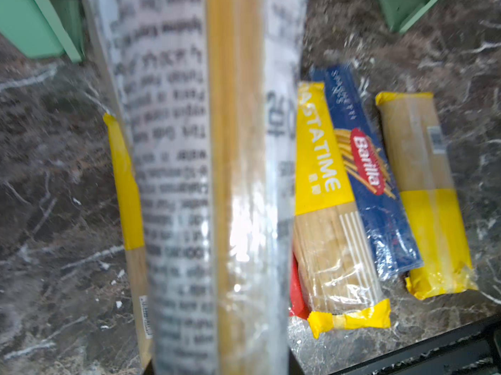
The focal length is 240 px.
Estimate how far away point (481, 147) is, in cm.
37.9
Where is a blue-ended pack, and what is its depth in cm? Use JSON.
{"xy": [395, 253], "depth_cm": 28.3}
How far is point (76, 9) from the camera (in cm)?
32.6
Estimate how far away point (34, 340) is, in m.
0.252
